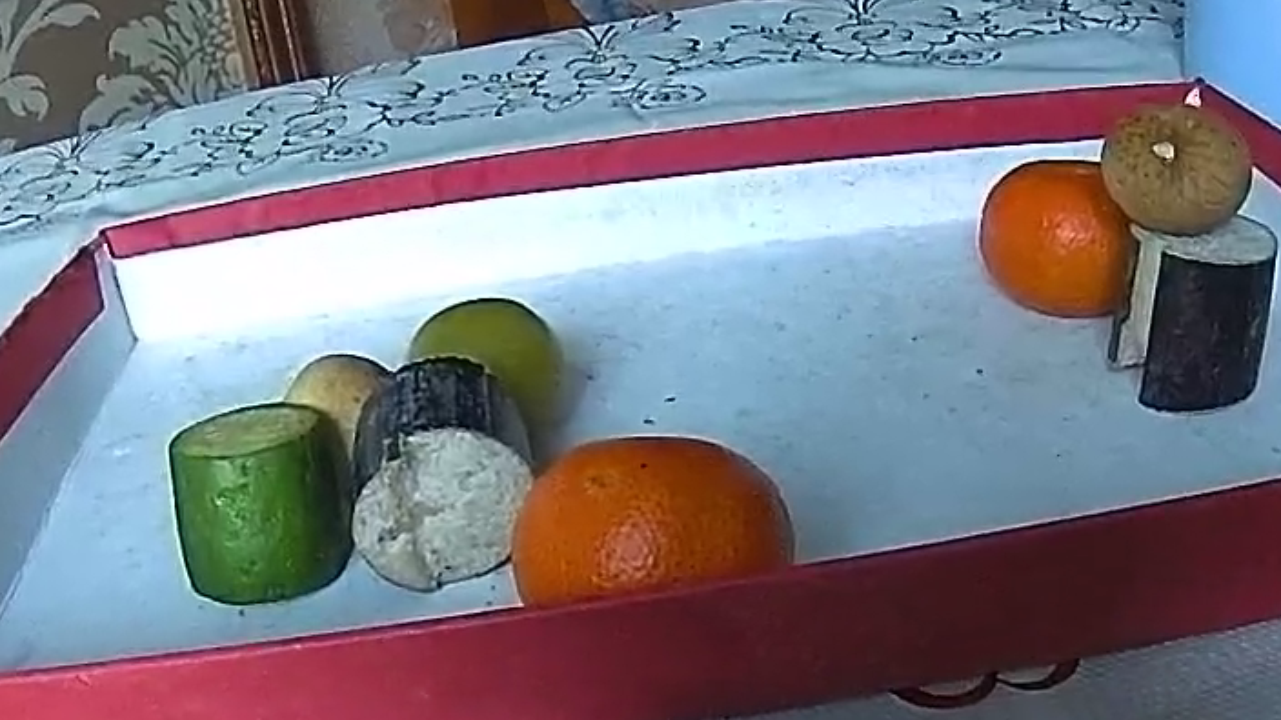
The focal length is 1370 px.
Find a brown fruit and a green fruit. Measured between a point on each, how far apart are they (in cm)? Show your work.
Brown fruit: at (1176, 170), depth ≈ 25.0 cm
Green fruit: at (490, 355), depth ≈ 27.5 cm
Offset in the image plane ≈ 14.0 cm
Depth offset = 27.5 − 25.0 = 2.5 cm
Distance = √(offset in the image plane² + depth offset²) = √(14.0² + 2.5²) = 14.2 cm
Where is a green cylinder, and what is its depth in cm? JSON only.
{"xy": [262, 506], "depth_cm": 24.1}
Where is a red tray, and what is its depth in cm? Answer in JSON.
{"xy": [708, 679], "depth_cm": 20.4}
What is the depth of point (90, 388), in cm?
32.5
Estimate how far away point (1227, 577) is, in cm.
20.4
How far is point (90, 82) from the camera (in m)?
0.896
